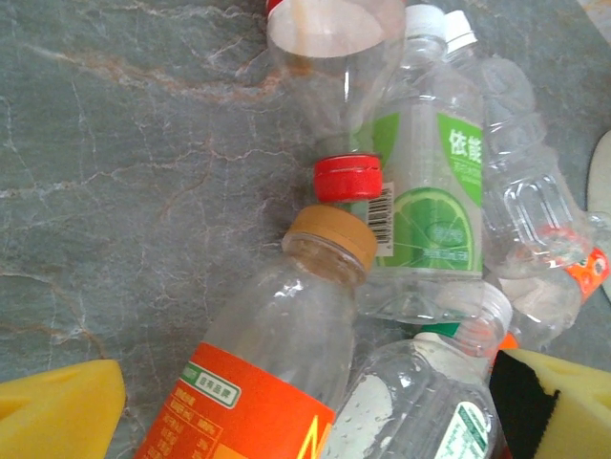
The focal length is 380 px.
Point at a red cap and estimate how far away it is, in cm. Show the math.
Position in the image: (348, 177)
Edges: (313, 179), (382, 177)
Size in the image = √((382 − 313)² + (179 − 177)²) = 69 px
Real size ≈ 3.0 cm
Depth = focal length × real size / size in the image = 380 × 3.0 / 69 = 16.5 cm
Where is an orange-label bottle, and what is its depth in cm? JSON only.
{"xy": [258, 382], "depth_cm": 11.6}
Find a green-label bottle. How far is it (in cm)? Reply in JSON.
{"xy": [430, 210], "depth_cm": 16.4}
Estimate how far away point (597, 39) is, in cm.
42.7
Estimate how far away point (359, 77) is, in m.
0.162
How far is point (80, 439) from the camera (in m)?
0.079
